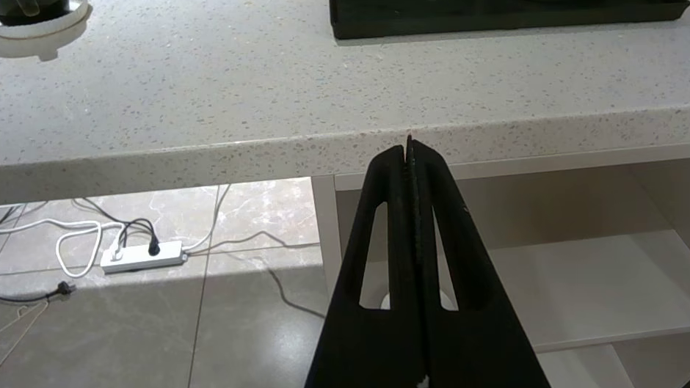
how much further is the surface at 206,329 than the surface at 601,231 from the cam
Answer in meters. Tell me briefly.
Roughly 0.46 m.
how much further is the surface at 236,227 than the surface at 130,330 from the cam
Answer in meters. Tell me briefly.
Roughly 0.20 m.
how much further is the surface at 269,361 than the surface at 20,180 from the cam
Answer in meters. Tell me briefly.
Roughly 0.81 m.
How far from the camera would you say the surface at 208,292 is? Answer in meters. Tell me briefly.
It's about 1.29 m away.
